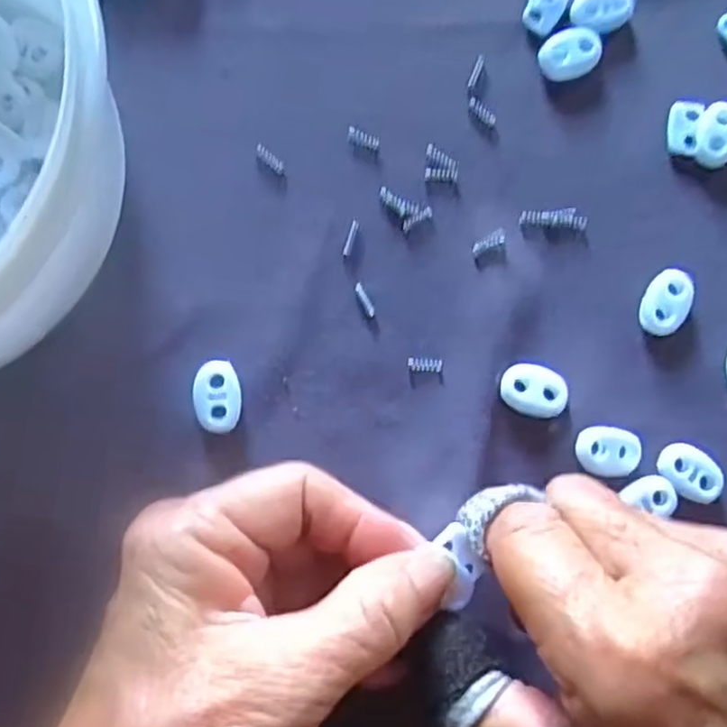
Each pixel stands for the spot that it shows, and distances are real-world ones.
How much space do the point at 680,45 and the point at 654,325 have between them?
104 mm

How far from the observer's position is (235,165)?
0.249 m

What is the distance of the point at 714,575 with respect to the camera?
0.157 m

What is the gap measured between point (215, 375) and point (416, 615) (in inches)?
4.04

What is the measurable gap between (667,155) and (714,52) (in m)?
0.044

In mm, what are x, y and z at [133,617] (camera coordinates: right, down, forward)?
(-55, 61, 172)

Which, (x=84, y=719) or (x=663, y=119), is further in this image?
(x=663, y=119)

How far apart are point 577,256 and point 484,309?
39 mm

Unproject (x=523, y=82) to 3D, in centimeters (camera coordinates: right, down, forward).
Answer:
(5.7, -10.1, 25.7)

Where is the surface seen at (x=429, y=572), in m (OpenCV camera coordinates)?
(0.017, 0.055, 0.188)

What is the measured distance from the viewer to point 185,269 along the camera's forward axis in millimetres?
243

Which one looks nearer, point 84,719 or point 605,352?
point 84,719

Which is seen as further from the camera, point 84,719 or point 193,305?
point 193,305

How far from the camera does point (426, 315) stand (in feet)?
0.809

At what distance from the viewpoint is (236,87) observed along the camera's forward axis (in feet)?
0.830

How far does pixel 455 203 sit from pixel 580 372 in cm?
7.3

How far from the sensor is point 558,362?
9.71 inches

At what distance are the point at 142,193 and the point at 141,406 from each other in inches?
2.83

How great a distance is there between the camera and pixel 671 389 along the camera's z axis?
248 mm

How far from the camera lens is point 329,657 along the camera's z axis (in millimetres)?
165

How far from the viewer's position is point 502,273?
24.8cm
